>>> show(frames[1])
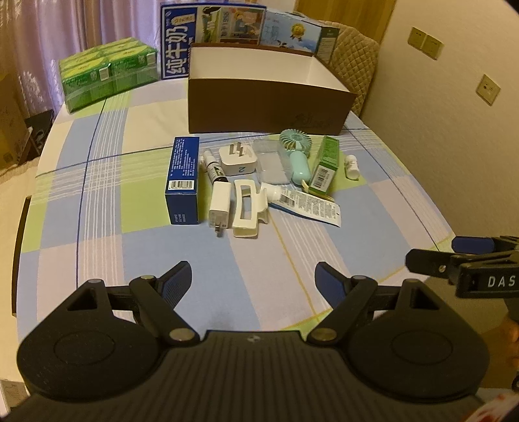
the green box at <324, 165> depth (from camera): 0.341 metres.
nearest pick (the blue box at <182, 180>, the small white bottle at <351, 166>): The blue box.
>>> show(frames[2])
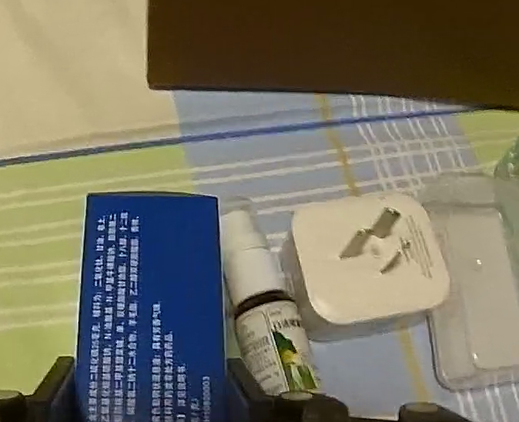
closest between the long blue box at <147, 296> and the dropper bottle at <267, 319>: The long blue box.
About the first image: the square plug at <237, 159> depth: 0.387 metres.
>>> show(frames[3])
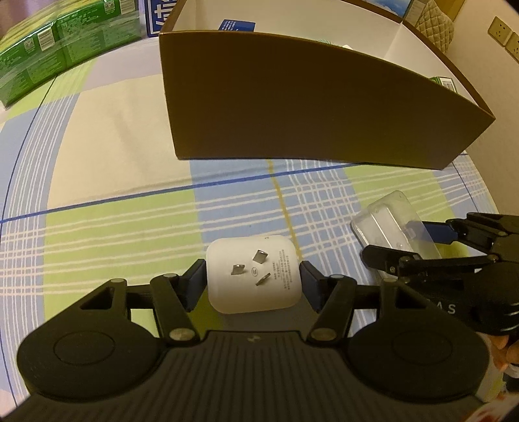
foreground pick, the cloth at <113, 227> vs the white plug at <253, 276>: The white plug.
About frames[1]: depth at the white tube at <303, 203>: 0.368 metres.
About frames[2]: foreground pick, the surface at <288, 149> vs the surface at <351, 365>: The surface at <351, 365>.
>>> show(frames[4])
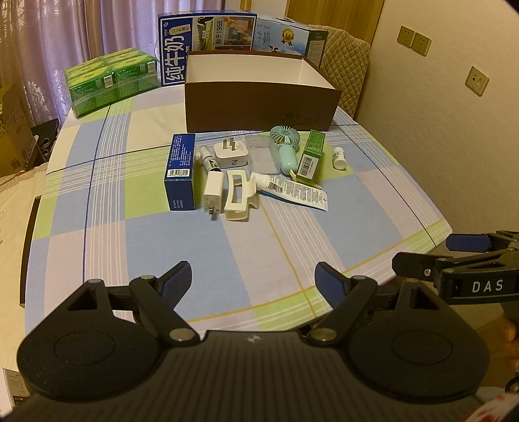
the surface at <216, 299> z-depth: 0.283 metres.
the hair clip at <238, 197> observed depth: 0.369 metres.
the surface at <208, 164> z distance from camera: 0.404 metres.
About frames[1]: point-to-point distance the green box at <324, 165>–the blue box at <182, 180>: 0.201 metres.
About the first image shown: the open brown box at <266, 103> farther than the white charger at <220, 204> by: 0.119 metres.
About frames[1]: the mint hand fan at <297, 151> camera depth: 0.421 metres.
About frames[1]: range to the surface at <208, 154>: 0.398 metres.
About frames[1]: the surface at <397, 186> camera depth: 0.451 metres.
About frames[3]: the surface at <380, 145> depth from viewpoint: 0.208 metres.
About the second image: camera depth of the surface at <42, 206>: 0.223 metres.
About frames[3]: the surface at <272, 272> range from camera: 0.140 metres.
